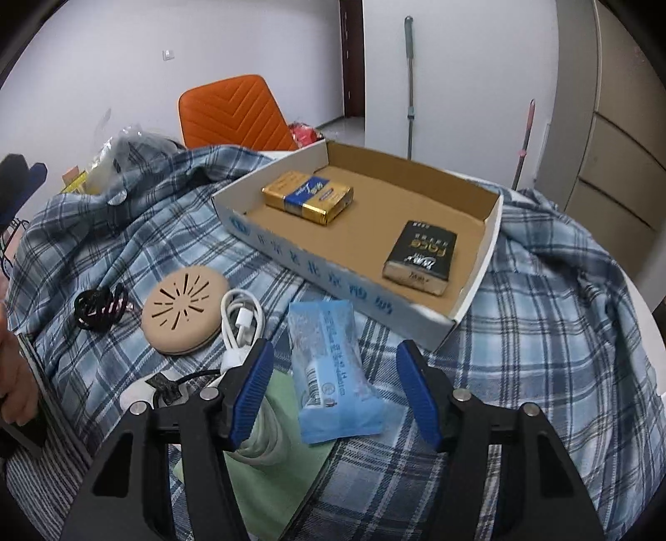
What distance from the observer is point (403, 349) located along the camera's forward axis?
0.11 metres

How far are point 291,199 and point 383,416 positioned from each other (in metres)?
0.22

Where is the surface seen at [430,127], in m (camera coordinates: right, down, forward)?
(0.494, -0.753, 1.056)

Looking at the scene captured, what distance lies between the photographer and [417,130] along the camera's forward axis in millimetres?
1095

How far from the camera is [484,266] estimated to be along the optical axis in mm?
150

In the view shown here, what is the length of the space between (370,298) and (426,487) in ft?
0.40

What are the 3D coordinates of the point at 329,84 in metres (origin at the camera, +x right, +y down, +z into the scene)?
(-0.040, -2.769, 2.892)

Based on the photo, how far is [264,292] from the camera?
0.19 metres

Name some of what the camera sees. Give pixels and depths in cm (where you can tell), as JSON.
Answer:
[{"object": "green sheet", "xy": [287, 478], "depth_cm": 9.8}, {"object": "blue tissue pack", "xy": [333, 370], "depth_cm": 11.6}, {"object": "coiled white cable", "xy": [243, 322]}, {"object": "plaid cloth", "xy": [541, 316], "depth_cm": 16.4}, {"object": "open cardboard box", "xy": [368, 218], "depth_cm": 25.4}, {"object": "gold pack", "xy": [308, 197], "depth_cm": 25.4}]

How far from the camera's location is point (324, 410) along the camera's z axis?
0.10 meters

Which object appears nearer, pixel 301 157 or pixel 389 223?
pixel 389 223

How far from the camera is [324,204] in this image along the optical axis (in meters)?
0.24

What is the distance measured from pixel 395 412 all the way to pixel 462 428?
8.0cm

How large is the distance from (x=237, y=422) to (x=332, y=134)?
338.2 cm

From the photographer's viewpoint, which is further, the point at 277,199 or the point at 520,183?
the point at 520,183

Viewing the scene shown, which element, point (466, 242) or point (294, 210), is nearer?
point (466, 242)

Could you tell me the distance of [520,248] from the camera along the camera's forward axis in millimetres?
224

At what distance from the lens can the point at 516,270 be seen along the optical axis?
20.1 centimetres
